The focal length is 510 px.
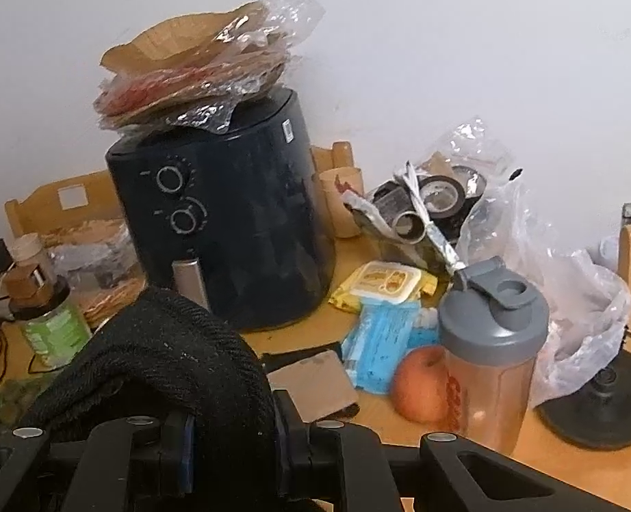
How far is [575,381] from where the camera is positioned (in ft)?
1.337

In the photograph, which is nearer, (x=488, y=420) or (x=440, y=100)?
(x=488, y=420)

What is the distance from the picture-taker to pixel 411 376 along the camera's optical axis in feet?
1.570

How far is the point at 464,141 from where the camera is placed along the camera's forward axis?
72.4 cm

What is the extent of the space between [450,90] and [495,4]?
17.0cm

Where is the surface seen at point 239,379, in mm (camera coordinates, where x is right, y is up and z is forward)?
(-19, -32, 129)

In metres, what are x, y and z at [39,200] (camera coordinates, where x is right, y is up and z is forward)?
(-0.600, 0.128, 1.010)

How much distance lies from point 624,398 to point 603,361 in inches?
2.91

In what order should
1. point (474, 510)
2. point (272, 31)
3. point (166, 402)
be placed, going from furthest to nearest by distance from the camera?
point (272, 31) → point (166, 402) → point (474, 510)

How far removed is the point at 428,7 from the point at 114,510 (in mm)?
843

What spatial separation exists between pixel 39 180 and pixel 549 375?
41.63 inches

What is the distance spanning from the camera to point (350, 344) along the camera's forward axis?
59.5 cm

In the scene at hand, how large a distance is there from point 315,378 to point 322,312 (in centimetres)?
16.4

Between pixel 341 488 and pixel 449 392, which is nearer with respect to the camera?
pixel 341 488

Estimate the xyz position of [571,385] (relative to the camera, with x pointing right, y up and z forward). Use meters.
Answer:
(0.232, -0.111, 0.409)

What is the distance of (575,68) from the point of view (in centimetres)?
75.2

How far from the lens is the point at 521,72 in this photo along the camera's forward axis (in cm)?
77.6

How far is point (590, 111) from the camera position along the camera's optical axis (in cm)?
78.2

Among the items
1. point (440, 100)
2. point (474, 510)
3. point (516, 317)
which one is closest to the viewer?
point (474, 510)

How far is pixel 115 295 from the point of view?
76.1 centimetres

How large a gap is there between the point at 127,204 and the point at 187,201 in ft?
0.304

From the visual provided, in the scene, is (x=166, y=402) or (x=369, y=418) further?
(x=369, y=418)

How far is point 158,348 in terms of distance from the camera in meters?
0.130
